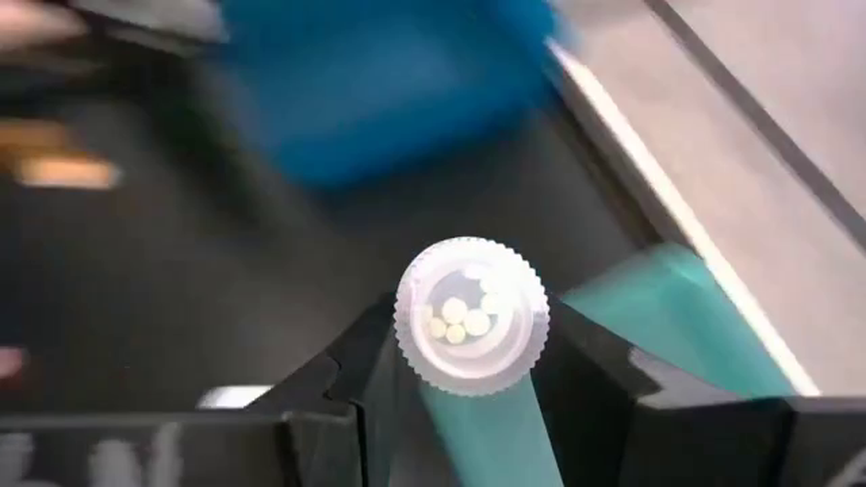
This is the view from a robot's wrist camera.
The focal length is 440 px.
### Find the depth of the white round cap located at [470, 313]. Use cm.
Roughly 9.4 centimetres from the viewpoint.

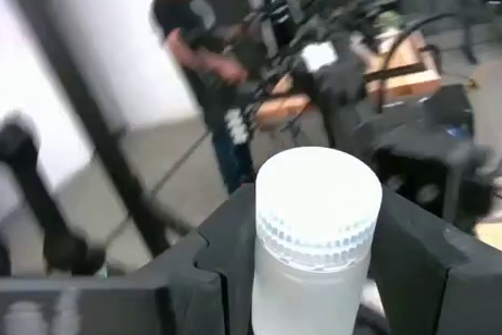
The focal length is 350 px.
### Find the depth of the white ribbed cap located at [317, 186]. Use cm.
Roughly 9.1 centimetres from the viewpoint.

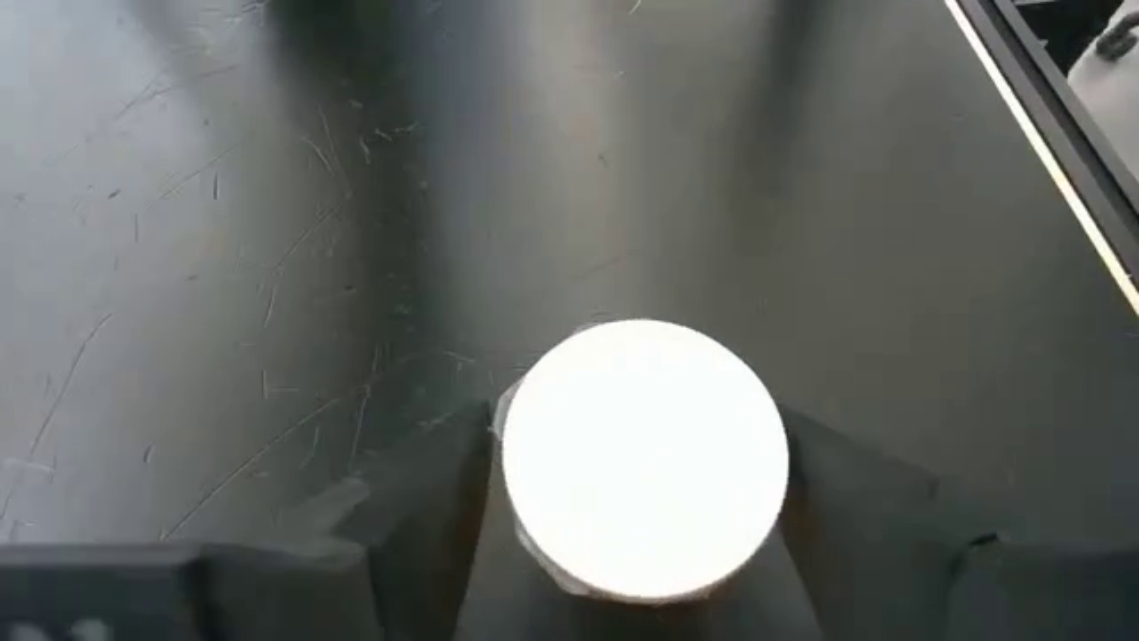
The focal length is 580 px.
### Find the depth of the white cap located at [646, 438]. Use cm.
Roughly 8.9 centimetres from the viewpoint.

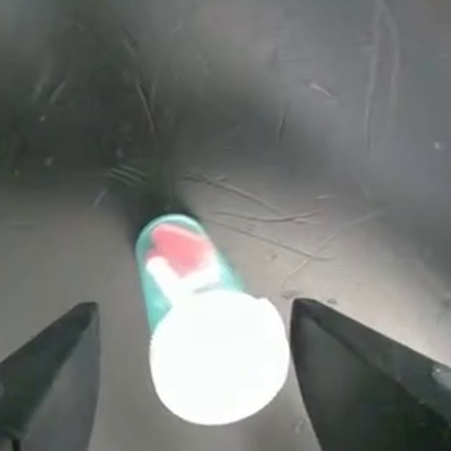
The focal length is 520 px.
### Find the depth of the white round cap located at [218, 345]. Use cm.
Roughly 9.0 centimetres from the viewpoint.

